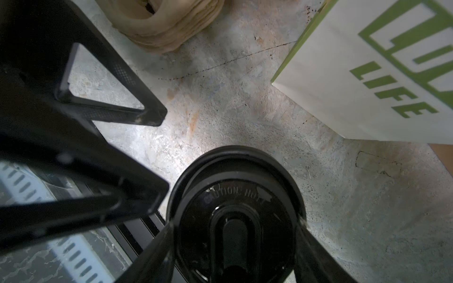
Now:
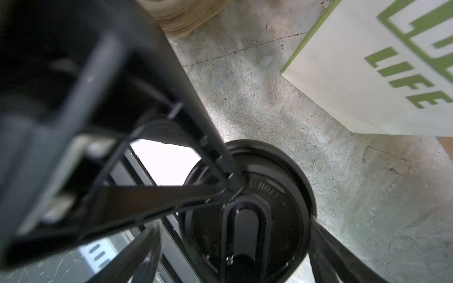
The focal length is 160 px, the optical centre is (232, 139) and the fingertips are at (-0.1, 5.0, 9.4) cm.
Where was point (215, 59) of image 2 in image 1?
[205, 71]
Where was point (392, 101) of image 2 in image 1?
[378, 110]
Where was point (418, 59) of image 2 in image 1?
[401, 73]
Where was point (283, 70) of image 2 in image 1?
[273, 80]
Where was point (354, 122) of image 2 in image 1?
[345, 128]
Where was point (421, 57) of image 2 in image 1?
[404, 71]
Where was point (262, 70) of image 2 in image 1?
[253, 80]
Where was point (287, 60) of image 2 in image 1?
[277, 70]
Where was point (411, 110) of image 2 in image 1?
[398, 119]
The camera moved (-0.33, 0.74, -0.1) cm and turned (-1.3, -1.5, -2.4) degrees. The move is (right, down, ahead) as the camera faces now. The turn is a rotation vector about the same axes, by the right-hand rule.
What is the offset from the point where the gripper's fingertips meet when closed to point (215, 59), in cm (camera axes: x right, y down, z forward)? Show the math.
Same point in image 1: (205, 71)
Lens distortion: small
Corrected for the turn = (205, 71) rotated by (1.3, 1.5, 2.4) degrees = (212, 66)
Parallax in y = 66 − 59 = 7 px, too small to triangulate
Depth ≈ 19.3 cm
Right of the camera ≈ -2.1 cm
Down from the camera ≈ -9.0 cm
From the fingertips = (right, down, depth) − fingertips = (-2.1, -9.0, 19.3) − (-0.1, 5.0, 9.4) = (-2.0, -14.0, 9.9) cm
Between the fingers? no
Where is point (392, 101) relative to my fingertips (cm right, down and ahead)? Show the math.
Same point in image 1: (378, 110)
Lens distortion: small, but non-square pixels can throw off triangulation
Depth ≈ 10.6 cm
Right of the camera = (x − centre x) × depth ÷ focal length = (392 − 232) × 10.6 ÷ 160 = 10.6 cm
Down from the camera = (y − centre y) × depth ÷ focal length = (101 − 139) × 10.6 ÷ 160 = -2.5 cm
From the fingertips = (right, down, depth) − fingertips = (10.6, -2.5, 10.6) − (-0.1, 5.0, 9.4) = (10.7, -7.5, 1.2) cm
Between the fingers? no
